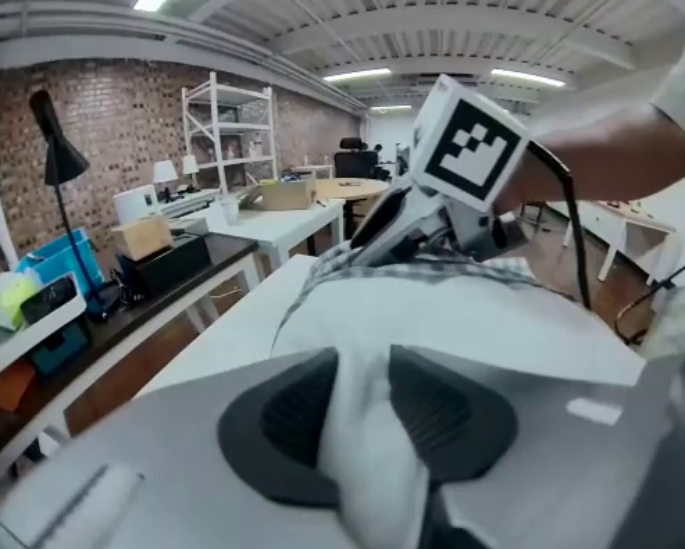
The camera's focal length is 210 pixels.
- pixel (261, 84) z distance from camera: 101.4 inches.
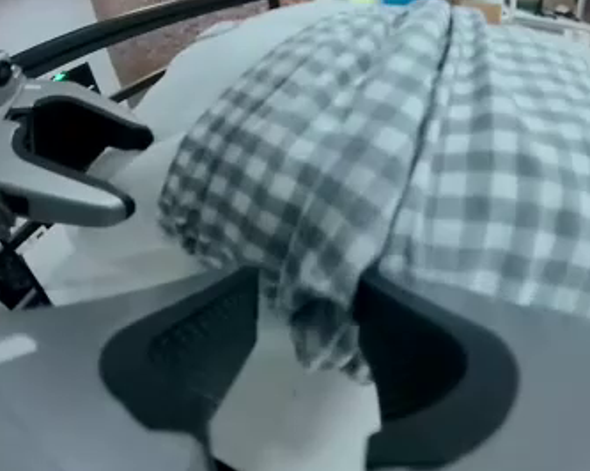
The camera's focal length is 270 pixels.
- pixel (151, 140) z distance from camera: 7.6 inches.
